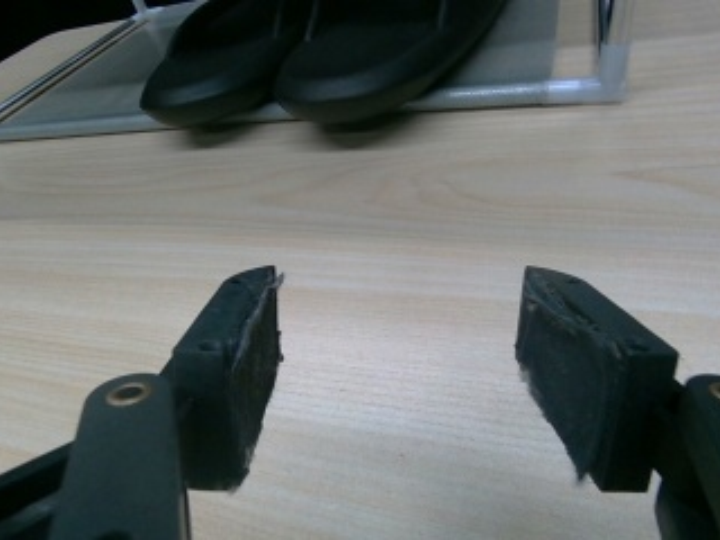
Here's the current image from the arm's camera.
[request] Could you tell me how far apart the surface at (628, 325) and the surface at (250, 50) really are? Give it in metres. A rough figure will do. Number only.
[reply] 0.27
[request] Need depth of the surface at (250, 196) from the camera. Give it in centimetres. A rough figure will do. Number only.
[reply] 24
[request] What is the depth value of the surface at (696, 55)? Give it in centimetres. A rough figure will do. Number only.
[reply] 24
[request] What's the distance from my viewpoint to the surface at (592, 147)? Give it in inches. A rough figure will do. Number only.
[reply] 8
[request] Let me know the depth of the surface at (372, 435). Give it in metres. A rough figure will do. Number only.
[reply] 0.14
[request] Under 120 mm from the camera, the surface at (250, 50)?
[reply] No
